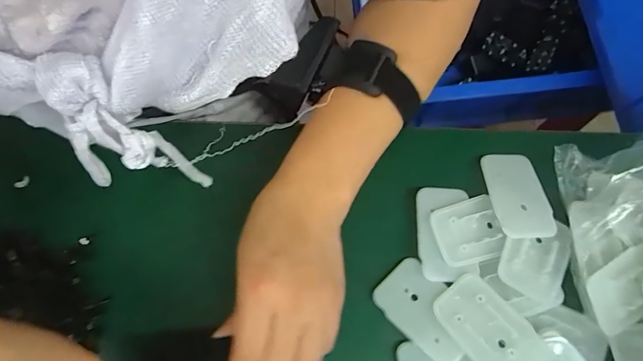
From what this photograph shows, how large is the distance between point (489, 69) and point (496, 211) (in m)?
0.386

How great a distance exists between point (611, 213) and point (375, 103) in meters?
0.176

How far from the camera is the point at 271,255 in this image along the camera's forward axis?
208mm

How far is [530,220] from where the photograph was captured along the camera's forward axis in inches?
10.65

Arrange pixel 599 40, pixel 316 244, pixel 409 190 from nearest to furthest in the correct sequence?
pixel 316 244, pixel 409 190, pixel 599 40

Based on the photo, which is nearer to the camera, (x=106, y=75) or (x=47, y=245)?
(x=106, y=75)

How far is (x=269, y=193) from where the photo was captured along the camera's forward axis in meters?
0.239

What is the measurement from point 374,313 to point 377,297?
1.1 centimetres

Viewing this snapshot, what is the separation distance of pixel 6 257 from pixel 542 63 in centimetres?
65.8

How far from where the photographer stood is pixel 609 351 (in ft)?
0.789

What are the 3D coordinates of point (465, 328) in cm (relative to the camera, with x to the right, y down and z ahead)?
(9.4, 9.8, 24.3)

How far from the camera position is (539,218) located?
0.891 feet

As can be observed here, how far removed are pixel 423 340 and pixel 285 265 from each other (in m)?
0.116

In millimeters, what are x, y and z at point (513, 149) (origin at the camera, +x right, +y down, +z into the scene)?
(149, -23, 296)

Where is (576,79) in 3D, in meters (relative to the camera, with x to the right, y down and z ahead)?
(0.286, -0.112, 0.432)

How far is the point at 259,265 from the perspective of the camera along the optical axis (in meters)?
0.205

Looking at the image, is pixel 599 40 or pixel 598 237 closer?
pixel 598 237

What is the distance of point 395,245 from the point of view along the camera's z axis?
273mm

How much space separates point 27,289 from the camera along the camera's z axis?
0.251 meters

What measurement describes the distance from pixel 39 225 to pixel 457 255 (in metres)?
0.308

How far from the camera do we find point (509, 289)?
0.830 feet

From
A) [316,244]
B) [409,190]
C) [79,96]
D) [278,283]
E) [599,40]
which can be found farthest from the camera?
[599,40]
